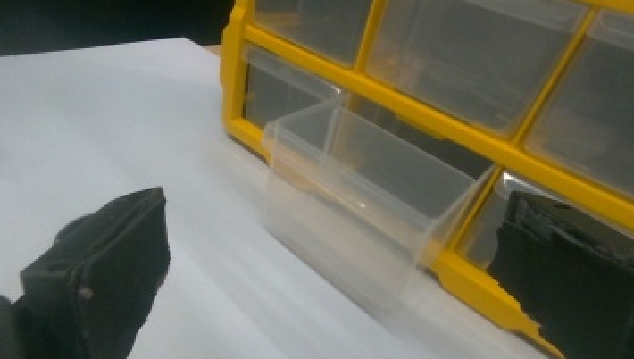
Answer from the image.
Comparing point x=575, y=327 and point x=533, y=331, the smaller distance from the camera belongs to point x=575, y=327.
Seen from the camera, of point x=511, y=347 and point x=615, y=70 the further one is point x=511, y=347.
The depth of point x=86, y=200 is 29.7 centimetres.
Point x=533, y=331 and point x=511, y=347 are 1.8 centimetres apart.
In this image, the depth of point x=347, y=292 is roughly 27.7 centimetres.
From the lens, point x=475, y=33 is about 24.4 centimetres away.
